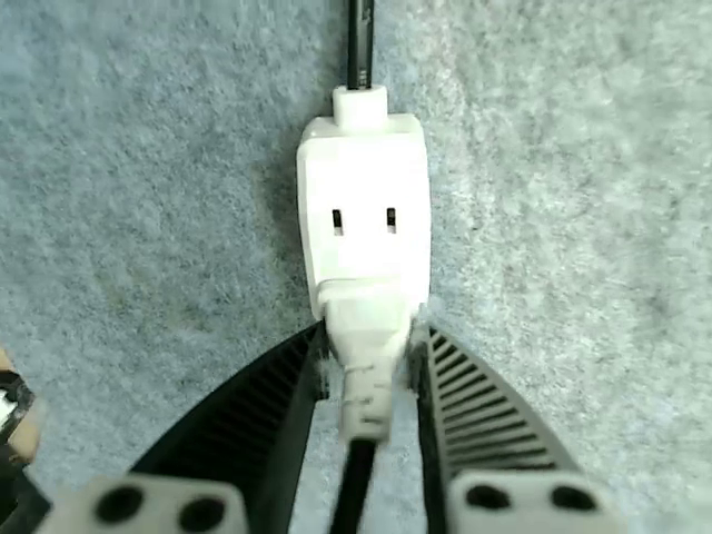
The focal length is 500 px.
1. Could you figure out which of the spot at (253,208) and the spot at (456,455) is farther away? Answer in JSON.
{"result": "spot at (253,208)"}
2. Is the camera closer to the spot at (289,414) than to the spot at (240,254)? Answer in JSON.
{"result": true}
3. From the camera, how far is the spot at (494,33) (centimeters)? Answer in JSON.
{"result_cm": 11.6}
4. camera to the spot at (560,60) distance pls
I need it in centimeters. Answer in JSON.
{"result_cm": 11.5}
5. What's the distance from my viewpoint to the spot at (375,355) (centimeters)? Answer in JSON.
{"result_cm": 11.8}
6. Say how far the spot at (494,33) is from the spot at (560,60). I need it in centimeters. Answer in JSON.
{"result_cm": 1.6}
